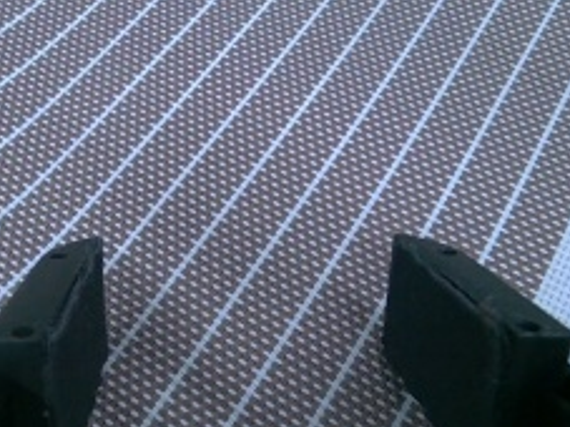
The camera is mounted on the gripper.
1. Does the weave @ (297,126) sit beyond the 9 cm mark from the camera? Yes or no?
Yes.
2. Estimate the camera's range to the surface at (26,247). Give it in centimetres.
11.4 cm from the camera.
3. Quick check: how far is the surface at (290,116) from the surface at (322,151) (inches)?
0.5 in or so.
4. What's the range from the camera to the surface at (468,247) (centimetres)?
13.0 cm or so.
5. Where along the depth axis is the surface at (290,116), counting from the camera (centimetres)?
Estimated at 13.9 cm.
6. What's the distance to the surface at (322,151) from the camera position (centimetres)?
Looks like 13.6 cm.
